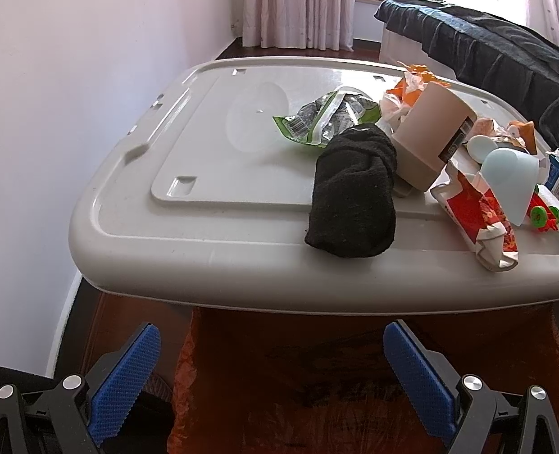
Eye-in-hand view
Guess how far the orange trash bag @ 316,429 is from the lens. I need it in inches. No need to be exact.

14 in

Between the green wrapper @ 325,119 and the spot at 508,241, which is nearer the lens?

The spot at 508,241

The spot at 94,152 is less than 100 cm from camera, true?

Yes

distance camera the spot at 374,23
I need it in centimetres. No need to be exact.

165 cm

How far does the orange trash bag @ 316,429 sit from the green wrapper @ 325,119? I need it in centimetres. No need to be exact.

43 cm

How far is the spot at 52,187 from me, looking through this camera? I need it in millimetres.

389 mm

